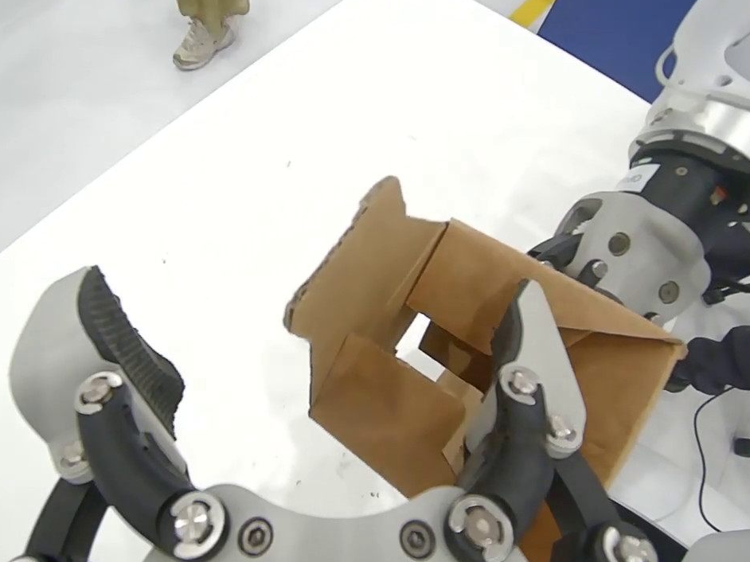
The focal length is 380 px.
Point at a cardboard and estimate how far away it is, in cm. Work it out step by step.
Position in the image: (383, 422)
Edge pixels: (397, 487), (527, 256)
Apparent span = √((527 - 397)² + (487 - 256)²) = 265 px
True span ≈ 10.0 cm
Distance from the camera = focal length × true span / apparent span = 380 × 10.0 / 265 = 14.3 cm
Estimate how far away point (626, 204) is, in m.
0.183
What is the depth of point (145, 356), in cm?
10.2
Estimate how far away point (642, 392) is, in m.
0.110
